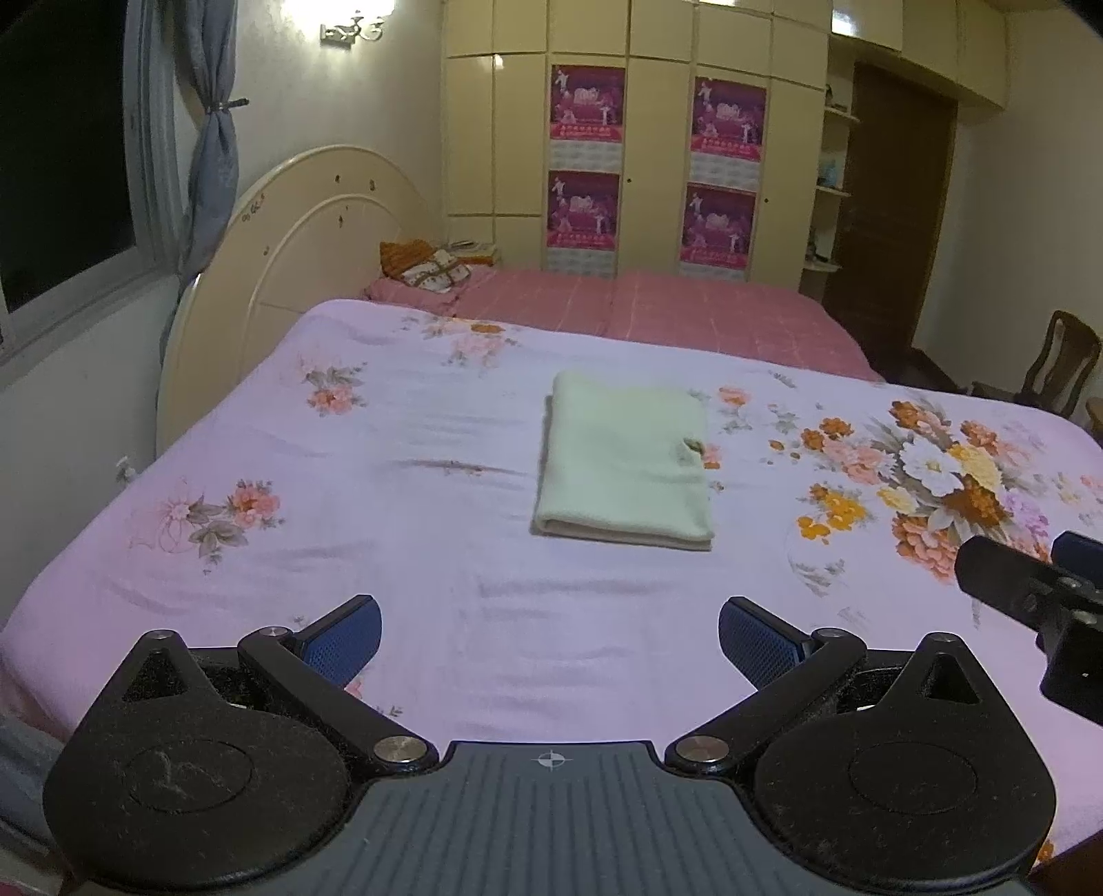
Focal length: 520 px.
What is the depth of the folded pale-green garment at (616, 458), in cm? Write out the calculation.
Actual span: about 19.0 cm
Opposite edges: (542, 451), (704, 468)
Span in the image = sqrt((704 - 542)^2 + (468 - 451)^2) = 163 px
Depth = focal length * actual span / span in the image = 520 * 19.0 / 163 = 60.6 cm
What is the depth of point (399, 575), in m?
0.452
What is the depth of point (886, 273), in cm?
282.8
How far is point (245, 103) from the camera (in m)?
0.837
